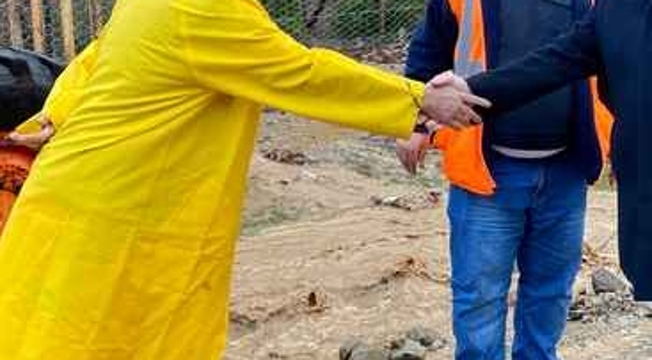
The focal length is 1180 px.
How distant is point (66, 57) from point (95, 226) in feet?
31.7

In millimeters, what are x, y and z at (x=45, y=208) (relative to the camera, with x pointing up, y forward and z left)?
(-77, 3227, 760)

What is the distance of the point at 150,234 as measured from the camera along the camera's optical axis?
3234 mm

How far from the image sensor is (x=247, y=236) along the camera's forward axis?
309 inches

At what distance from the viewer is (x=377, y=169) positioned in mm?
10178

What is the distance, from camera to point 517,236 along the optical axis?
13.8 feet

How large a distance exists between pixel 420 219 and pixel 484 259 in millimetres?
4025

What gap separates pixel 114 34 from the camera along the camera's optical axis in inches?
129

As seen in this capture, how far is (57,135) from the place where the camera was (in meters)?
3.34

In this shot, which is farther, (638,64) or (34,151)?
(34,151)

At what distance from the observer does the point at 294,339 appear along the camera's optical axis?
5.69m

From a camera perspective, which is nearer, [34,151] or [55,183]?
[55,183]

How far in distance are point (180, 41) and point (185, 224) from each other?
1.65 ft

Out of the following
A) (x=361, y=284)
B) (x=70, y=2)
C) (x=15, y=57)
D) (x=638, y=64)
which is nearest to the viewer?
(x=638, y=64)

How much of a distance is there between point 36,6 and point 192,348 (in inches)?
367

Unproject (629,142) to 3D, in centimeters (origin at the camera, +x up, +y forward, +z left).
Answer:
(10, 325, -85)

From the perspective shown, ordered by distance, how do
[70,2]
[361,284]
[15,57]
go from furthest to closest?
[70,2] → [361,284] → [15,57]

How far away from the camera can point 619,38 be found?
3267 mm

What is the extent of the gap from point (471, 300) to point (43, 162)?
5.45ft

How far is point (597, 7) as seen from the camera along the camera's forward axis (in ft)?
11.3

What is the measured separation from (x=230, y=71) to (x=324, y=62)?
0.31m

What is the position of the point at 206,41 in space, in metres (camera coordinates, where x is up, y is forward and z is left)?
(0.37, 3.17, 0.32)

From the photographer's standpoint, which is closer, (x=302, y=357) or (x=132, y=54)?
(x=132, y=54)
